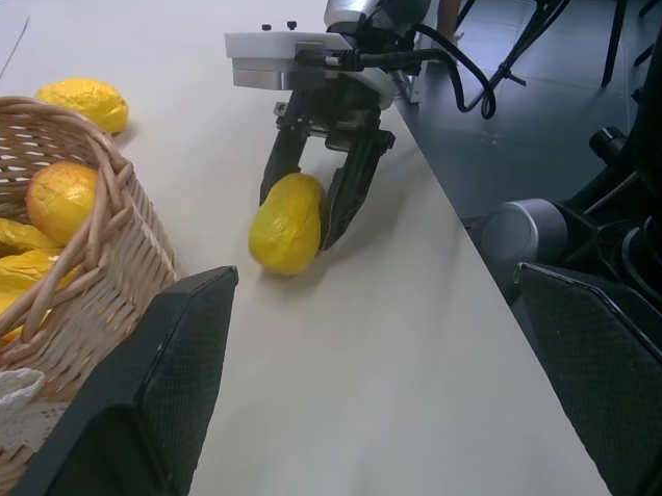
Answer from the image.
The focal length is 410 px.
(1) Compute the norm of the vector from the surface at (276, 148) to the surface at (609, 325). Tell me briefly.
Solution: The surface at (276, 148) and the surface at (609, 325) are 24.0 centimeters apart.
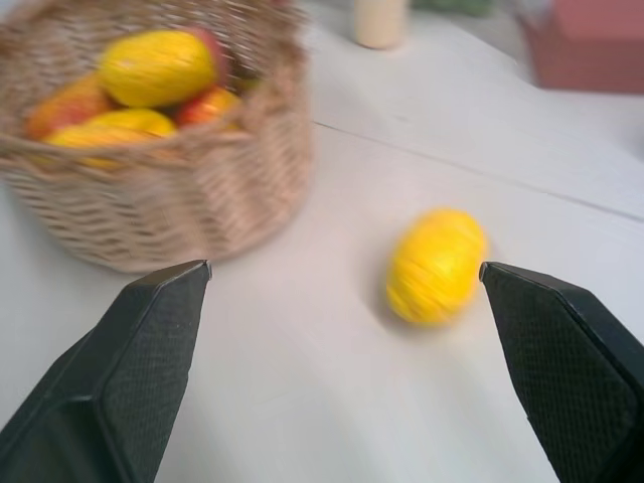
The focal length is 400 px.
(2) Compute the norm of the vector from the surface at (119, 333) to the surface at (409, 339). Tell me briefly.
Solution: The surface at (119, 333) and the surface at (409, 339) are 18.2 centimeters apart.
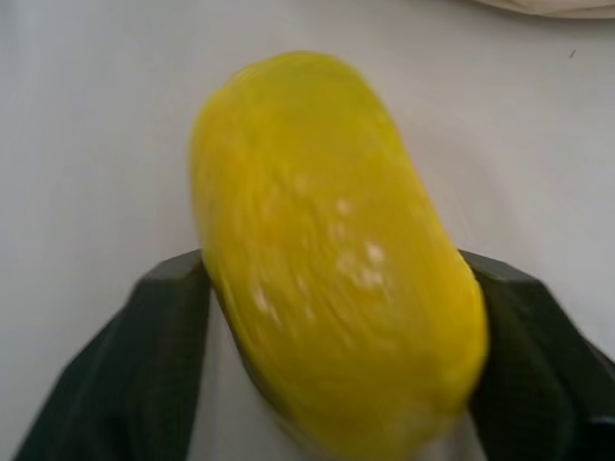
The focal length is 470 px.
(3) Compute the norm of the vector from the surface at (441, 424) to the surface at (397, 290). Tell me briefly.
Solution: The surface at (441, 424) and the surface at (397, 290) are 2.3 centimeters apart.
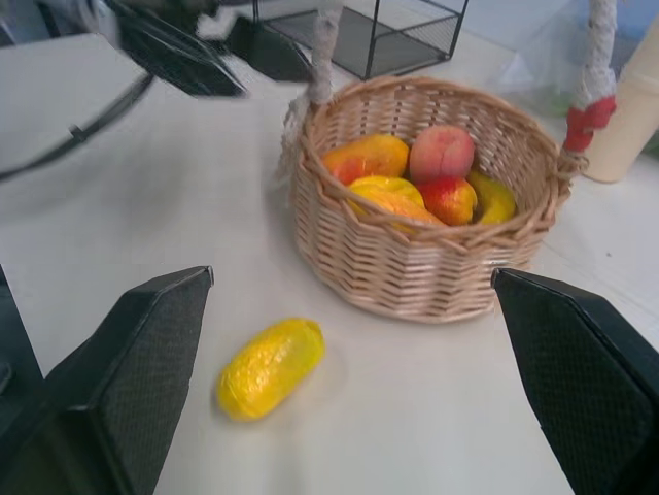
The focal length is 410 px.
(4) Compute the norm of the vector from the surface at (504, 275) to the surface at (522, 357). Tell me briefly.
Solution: The surface at (504, 275) and the surface at (522, 357) are 2.0 centimeters apart.
